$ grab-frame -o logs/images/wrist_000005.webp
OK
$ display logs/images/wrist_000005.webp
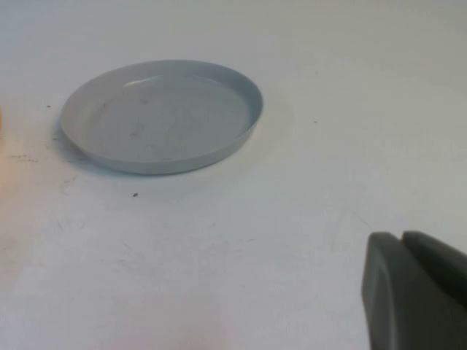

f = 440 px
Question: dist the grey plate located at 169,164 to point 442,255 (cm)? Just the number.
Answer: 26.6

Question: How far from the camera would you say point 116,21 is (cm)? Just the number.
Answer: 61.0

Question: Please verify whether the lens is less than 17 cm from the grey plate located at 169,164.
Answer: no

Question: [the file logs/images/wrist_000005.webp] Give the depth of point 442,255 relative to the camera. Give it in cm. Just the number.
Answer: 10.0

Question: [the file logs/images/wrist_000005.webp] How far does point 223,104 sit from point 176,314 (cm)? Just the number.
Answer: 23.9

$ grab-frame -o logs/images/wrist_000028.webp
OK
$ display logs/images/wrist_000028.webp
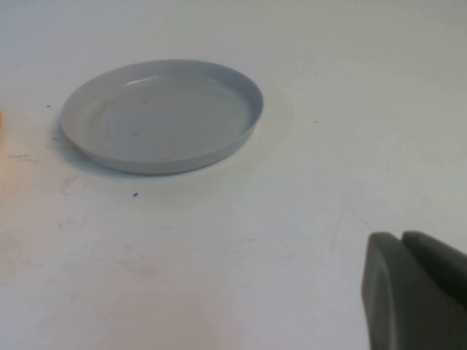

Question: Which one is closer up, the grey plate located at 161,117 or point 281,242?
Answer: point 281,242

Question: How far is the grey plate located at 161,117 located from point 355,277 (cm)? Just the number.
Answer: 23.5

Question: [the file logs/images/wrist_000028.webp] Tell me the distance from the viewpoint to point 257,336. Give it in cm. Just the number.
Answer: 25.0

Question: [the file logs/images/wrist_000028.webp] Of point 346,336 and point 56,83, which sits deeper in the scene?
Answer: point 56,83

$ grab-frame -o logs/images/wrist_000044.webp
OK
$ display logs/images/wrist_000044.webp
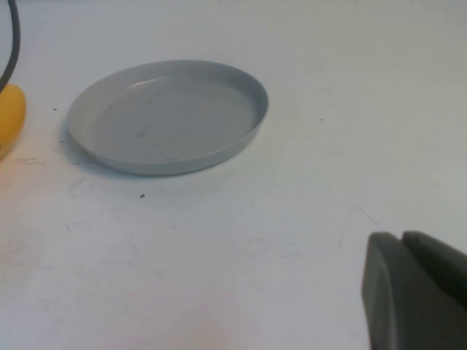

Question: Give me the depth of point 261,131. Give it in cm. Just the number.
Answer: 40.4

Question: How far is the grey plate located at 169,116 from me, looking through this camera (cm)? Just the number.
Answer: 42.4

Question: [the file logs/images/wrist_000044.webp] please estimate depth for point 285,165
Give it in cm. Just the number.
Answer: 36.5

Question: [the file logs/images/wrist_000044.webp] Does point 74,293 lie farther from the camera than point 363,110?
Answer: no

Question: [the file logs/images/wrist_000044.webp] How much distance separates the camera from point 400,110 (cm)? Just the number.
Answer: 43.0

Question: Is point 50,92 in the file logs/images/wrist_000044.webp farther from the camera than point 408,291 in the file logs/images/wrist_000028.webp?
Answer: yes

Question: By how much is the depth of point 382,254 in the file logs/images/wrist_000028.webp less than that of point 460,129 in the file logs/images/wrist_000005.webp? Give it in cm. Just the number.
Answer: 30.9

